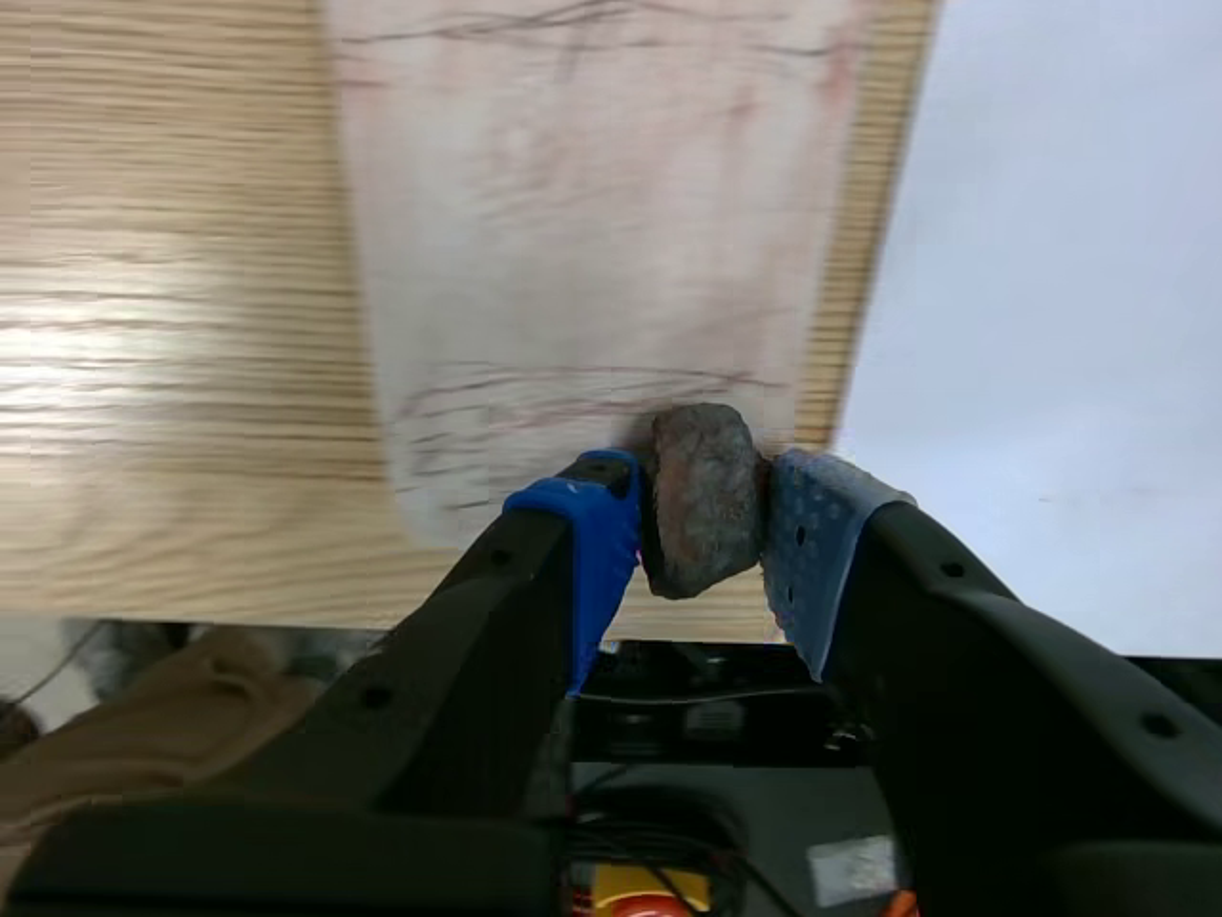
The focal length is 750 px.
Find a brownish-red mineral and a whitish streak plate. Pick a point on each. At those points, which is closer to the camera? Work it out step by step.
Brownish-red mineral: at (705, 480), depth ≈ 13.7 cm
Whitish streak plate: at (594, 213), depth ≈ 10.6 cm
Compare the depths: 10.6 < 13.7
Closer: whitish streak plate
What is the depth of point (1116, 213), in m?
0.11
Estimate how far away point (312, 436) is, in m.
0.13
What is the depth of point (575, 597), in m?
0.12
